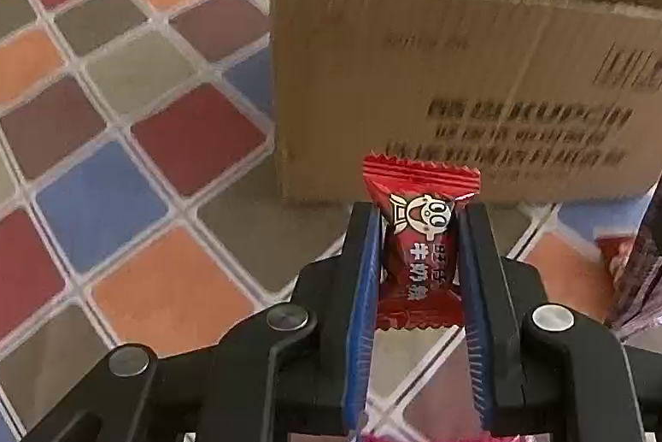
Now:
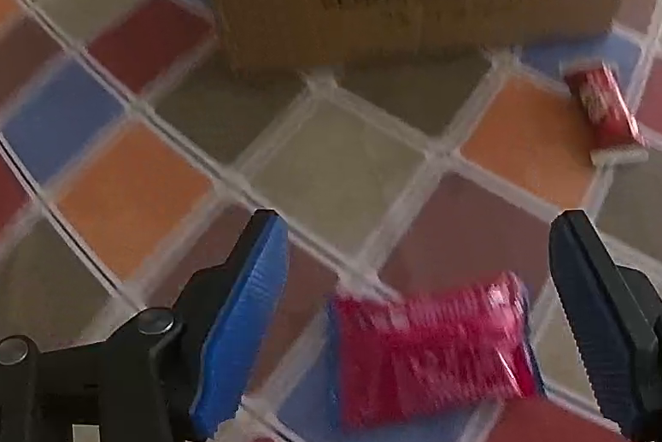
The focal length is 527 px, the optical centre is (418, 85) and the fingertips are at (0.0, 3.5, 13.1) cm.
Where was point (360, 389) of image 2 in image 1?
out of view
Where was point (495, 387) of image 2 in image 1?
out of view
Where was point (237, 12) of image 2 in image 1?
[301, 148]
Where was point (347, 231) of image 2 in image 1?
[382, 375]
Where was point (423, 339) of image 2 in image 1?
out of view
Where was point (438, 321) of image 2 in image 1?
out of view
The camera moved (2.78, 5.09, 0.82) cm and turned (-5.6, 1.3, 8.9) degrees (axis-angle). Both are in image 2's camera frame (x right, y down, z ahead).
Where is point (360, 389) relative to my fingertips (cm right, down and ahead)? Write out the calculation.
In image 1: out of view, so can't triangulate
Depth by eye ≈ 17.8 cm
Right of the camera ≈ -2.2 cm
Down from the camera ≈ 11.7 cm
Offset = (right, down, depth) - fingertips = (-2.2, 11.7, 17.8) - (0.0, 3.5, 13.1) = (-2.2, 8.2, 4.7) cm
Between the fingers? no
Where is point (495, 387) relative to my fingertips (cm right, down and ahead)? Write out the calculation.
In image 1: out of view, so can't triangulate
Depth by eye ≈ 17.5 cm
Right of the camera ≈ 2.9 cm
Down from the camera ≈ 11.5 cm
Offset = (right, down, depth) - fingertips = (2.9, 11.5, 17.5) - (0.0, 3.5, 13.1) = (2.9, 8.0, 4.4) cm
Between the fingers? no
